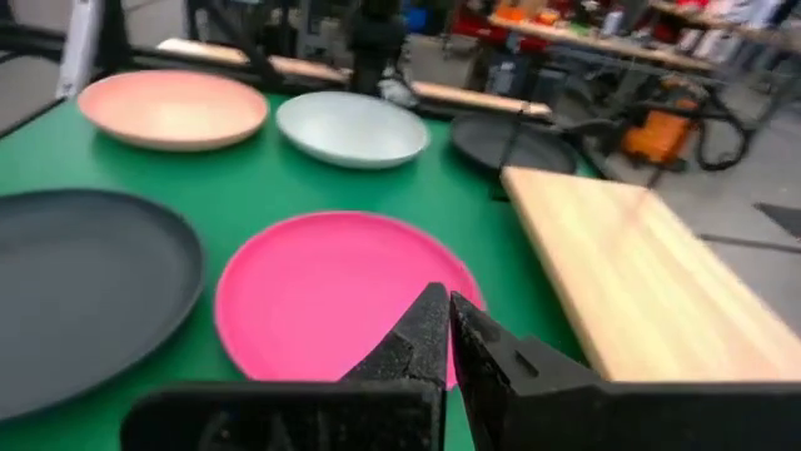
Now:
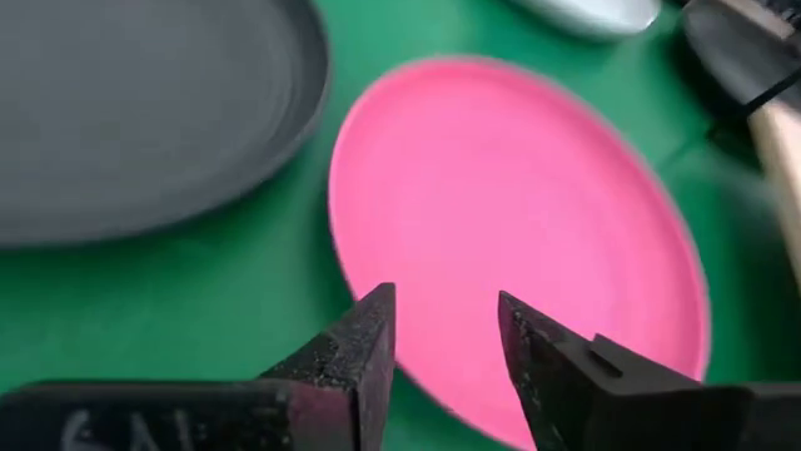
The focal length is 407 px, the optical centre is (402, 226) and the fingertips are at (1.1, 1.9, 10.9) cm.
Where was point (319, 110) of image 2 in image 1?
[202, 278]
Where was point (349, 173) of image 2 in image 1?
[229, 307]
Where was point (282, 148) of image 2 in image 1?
[183, 307]
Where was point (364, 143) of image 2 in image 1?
[236, 286]
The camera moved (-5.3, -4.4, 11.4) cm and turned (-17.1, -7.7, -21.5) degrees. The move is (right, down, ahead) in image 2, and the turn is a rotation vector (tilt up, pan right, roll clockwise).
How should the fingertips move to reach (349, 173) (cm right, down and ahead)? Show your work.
Same point in image 1: (229, 307)
Lens distortion: small
Corrected for the turn = (229, 307) rotated by (17.1, 7.7, 21.5) degrees = (294, 130)
Shift in x = 294 - 349 = -55 px
Pixels from centre = 294 - 402 = -108 px
Depth = (focal length × move right - pixels from centre × move ahead) / shift = (407 × (-5.3) - (-108) × 11.4) / (-55) = (-2157.1 - (-1231.2)) / (-55) = -925.9 / (-55) = 16.8 cm
Right of the camera = (x - centre x) × depth / focal length = (349 - 402) × 16.8 / 407 = -2.2 cm
Down from the camera = (y - centre y) × depth / focal length = (173 - 226) × 16.8 / 407 = -2.2 cm
From the fingertips = (right, down, depth) - fingertips = (-2.2, -2.2, 16.8) - (1.1, 1.9, 10.9) = (-3.3, -4.1, 5.9) cm
Is that point where the fingertips would close? no
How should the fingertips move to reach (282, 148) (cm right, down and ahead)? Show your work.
Same point in image 1: (183, 307)
Lens distortion: small, but there's too little parallax to triangulate reliably
Depth ≈ 16.1 cm
Right of the camera = (x - centre x) × depth / focal length = (282 - 402) × 16.1 / 407 = -4.7 cm
Down from the camera = (y - centre y) × depth / focal length = (148 - 226) × 16.1 / 407 = -3.1 cm
From the fingertips = (right, down, depth) - fingertips = (-4.7, -3.1, 16.1) - (1.1, 1.9, 10.9) = (-5.8, -5.0, 5.2) cm
Is that point where the fingertips would close? no
